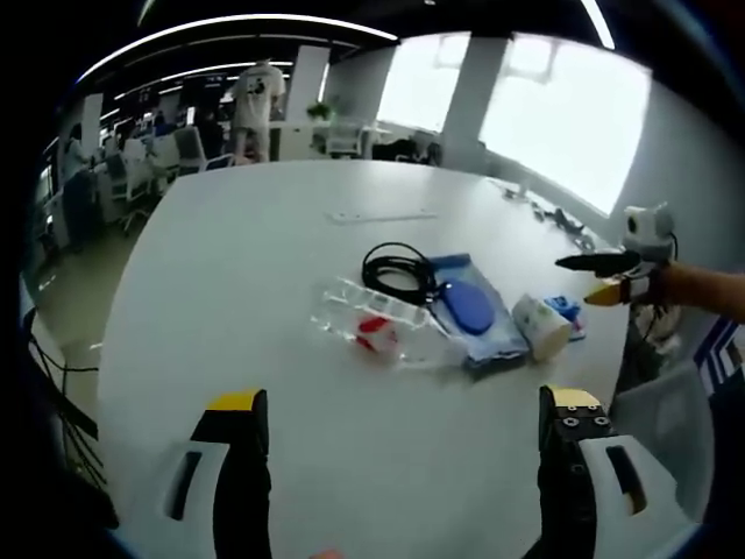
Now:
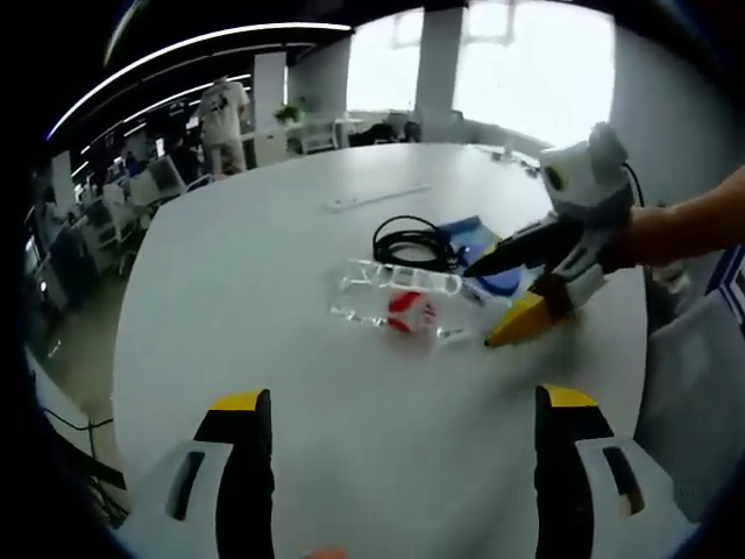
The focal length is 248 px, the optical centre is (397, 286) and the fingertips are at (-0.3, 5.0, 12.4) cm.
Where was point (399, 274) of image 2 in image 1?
[375, 299]
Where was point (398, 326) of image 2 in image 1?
[366, 346]
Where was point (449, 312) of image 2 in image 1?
[412, 342]
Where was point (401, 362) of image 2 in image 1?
[370, 380]
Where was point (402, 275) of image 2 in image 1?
[376, 301]
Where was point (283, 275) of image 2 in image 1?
[277, 277]
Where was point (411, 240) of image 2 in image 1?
[399, 267]
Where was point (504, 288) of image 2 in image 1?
[475, 327]
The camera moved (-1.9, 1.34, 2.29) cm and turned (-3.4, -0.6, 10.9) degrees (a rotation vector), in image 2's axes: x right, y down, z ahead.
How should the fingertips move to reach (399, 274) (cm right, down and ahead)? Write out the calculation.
Same point in image 1: (375, 299)
Lens distortion: small
With the camera's turn undone = (375, 299) rotated by (3.4, 0.6, -10.9) degrees = (379, 288)
Disparity in x = 379 - 399 = -20 px
Pixels from centre = 379 - 397 = -18 px
Depth = (focal length * move right - pixels from centre * move ahead) / disparity = (248 * (-1.9) - (-18) * 2.29) / (-20) = (-471.2 - (-41.22)) / (-20) = -429.98 / (-20) = 21.5 cm
Right of the camera = (x - centre x) * depth / focal length = (399 - 397) * 21.5 / 248 = 0.2 cm
Down from the camera = (y - centre y) * depth / focal length = (274 - 286) * 21.5 / 248 = -1.0 cm
From the fingertips = (right, down, depth) - fingertips = (0.2, -1.0, 21.5) - (-0.3, 5.0, 12.4) = (0.5, -6.0, 9.1) cm
Between the fingers? no
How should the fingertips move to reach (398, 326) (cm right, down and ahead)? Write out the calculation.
Same point in image 1: (366, 346)
Lens distortion: small
With the camera's turn undone = (366, 346) rotated by (3.4, 0.6, -10.9) degrees = (379, 335)
Disparity in x = 379 - 398 = -19 px
Pixels from centre = 379 - 397 = -18 px
Depth = (focal length * move right - pixels from centre * move ahead) / disparity = (248 * (-1.9) - (-18) * 2.29) / (-19) = (-471.2 - (-41.22)) / (-19) = -429.98 / (-19) = 22.6 cm
Right of the camera = (x - centre x) * depth / focal length = (398 - 397) * 22.6 / 248 = 0.1 cm
Down from the camera = (y - centre y) * depth / focal length = (326 - 286) * 22.6 / 248 = 3.6 cm
From the fingertips = (right, down, depth) - fingertips = (0.1, 3.6, 22.6) - (-0.3, 5.0, 12.4) = (0.4, -1.4, 10.2) cm
Between the fingers? no
